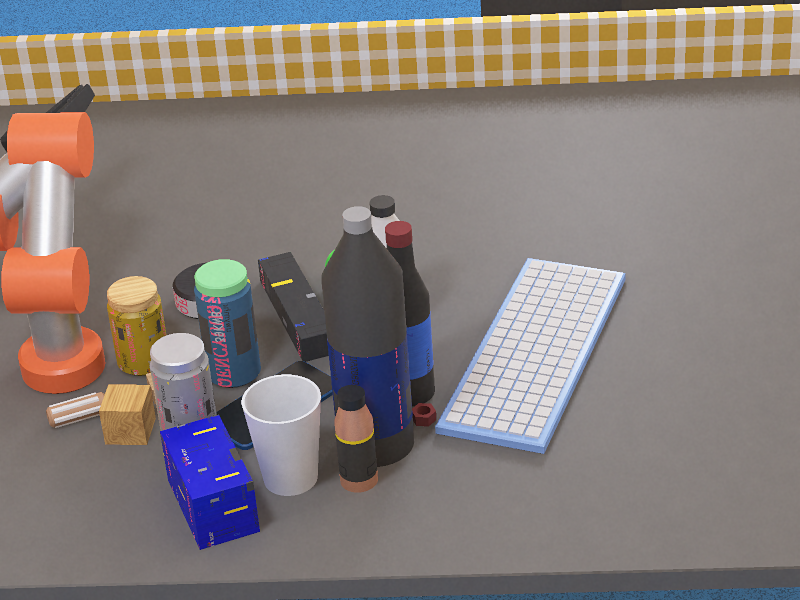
How far would I have to move to get from the screwdriver at pixel (74, 410) to the surface at (446, 361) in a straight line, in cm?
45

Tell me the distance between the nut at pixel (424, 414) and the box at pixel (210, 482). I need it in cm.
30

What is the direct line distance between the surface at (401, 375) and the jar at pixel (227, 322), in cm?
25

please estimate depth for the jar at pixel (227, 322)
I need it in cm.
221

How far is the screwdriver at pixel (74, 410) from me, looking through this camera, in cm?
222

How far does the camera sit from the nut at pixel (424, 414), in cm?
221

Please determine how far apart the surface at (529, 448) and the surface at (584, 279) are. I need it in cm.
33

Depth of the box at pixel (210, 482) from the viewer, in cm?
202

